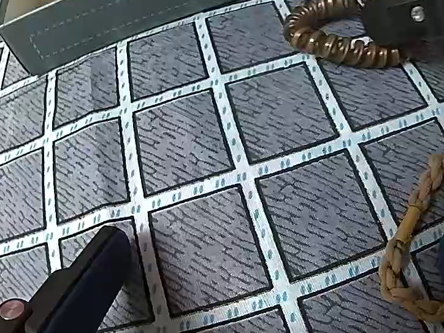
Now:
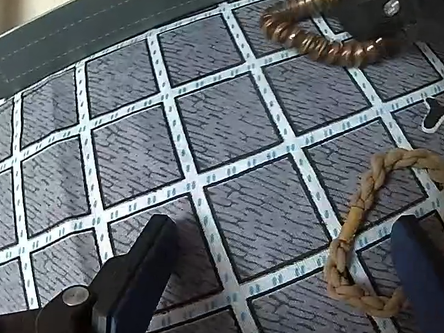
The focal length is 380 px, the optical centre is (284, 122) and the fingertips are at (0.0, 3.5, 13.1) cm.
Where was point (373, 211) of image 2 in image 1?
[429, 212]
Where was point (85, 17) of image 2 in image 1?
out of view
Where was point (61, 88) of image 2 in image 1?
[101, 67]
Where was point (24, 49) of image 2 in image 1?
[64, 24]
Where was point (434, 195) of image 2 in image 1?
out of view
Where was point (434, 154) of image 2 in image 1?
out of view
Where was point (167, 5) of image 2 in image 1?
out of view
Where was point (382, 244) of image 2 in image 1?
[436, 246]
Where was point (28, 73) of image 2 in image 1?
[65, 50]
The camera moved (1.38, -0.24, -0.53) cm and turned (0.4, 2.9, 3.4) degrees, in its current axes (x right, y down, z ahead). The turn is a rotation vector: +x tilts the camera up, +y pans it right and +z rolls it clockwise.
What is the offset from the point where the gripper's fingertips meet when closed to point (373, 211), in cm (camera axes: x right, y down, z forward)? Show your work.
Match in image 1: (429, 212)
Lens distortion: too large to triangulate
Depth ≈ 12.7 cm
Right of the camera ≈ 3.1 cm
Down from the camera ≈ 3.1 cm
Offset = (right, down, depth) - fingertips = (3.1, 3.1, 12.7) - (0.0, 3.5, 13.1) = (3.1, -0.4, -0.4) cm
Would closing now pinch that exact spot? maybe
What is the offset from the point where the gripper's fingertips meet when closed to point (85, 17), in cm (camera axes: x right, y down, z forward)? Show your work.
Match in image 1: out of view, so can't triangulate
Depth ≈ 15.1 cm
Right of the camera ≈ -9.0 cm
Down from the camera ≈ -4.8 cm
Offset = (right, down, depth) - fingertips = (-9.0, -4.8, 15.1) - (0.0, 3.5, 13.1) = (-9.0, -8.3, 2.0) cm
Would closing now pinch that exact spot? no
